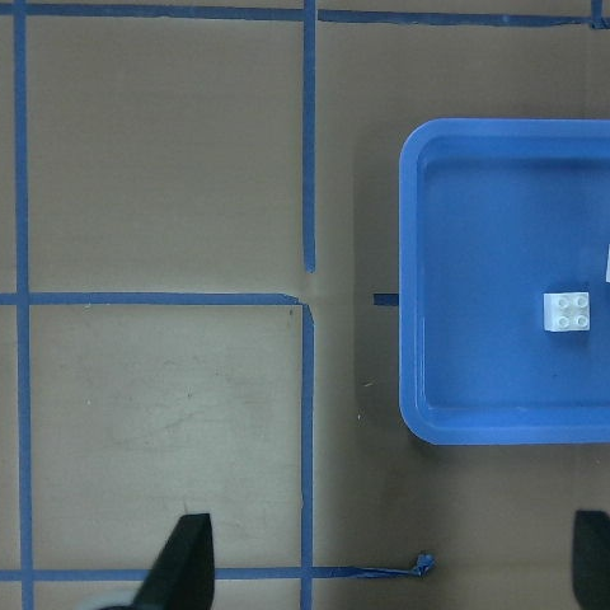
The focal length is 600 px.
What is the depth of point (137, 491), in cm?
51.0
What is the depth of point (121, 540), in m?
0.51
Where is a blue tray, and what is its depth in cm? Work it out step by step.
Pixel: (430, 383)
Endpoints: (576, 121), (576, 442)
Apparent span = 442 − 121 = 321 px
Actual span ≈ 25.8 cm
Distance = focal length × actual span ÷ apparent span = 600 × 25.8 ÷ 321 = 48.2 cm
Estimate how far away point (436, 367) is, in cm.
51.1
